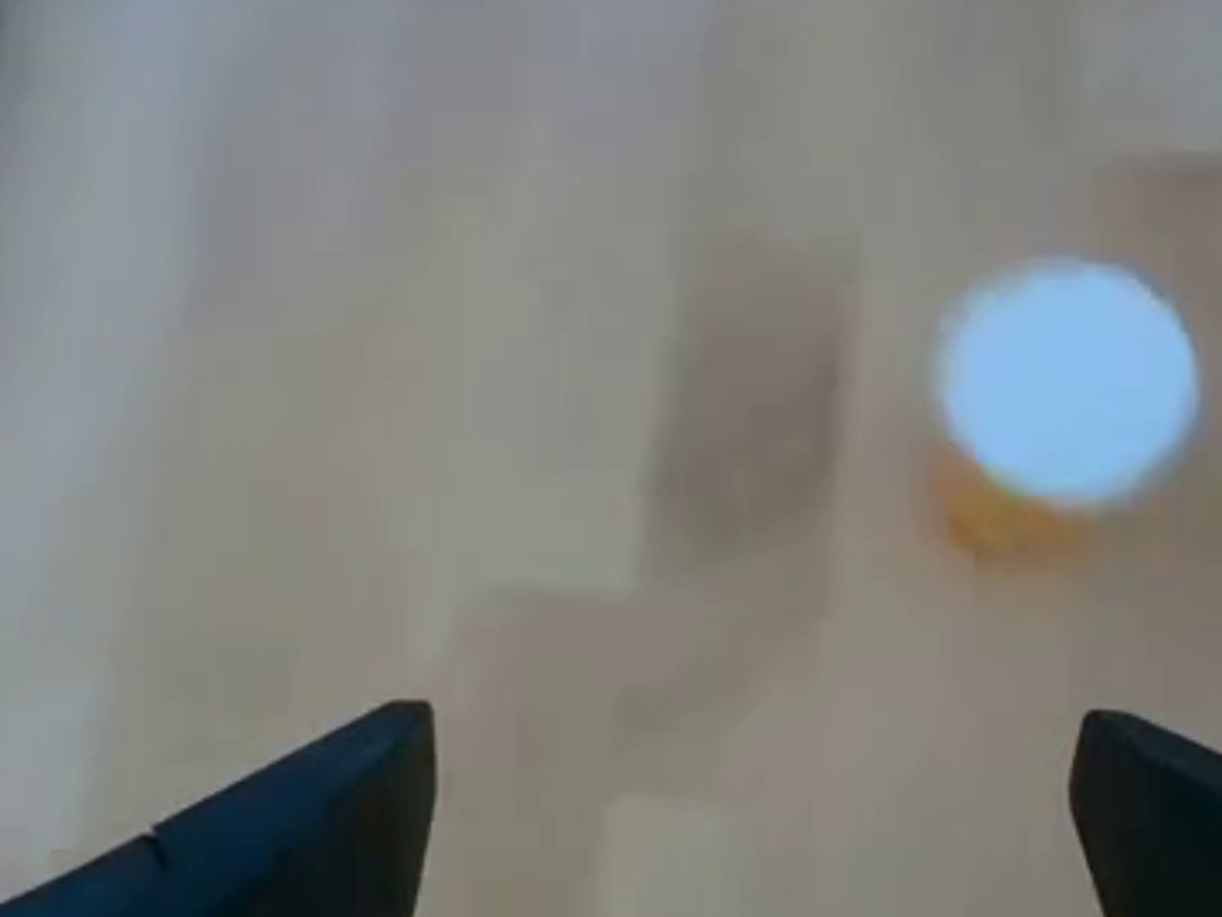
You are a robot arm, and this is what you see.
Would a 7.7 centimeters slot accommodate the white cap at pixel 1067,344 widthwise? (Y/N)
Y
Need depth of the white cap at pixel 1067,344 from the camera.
approximately 19.9 centimeters
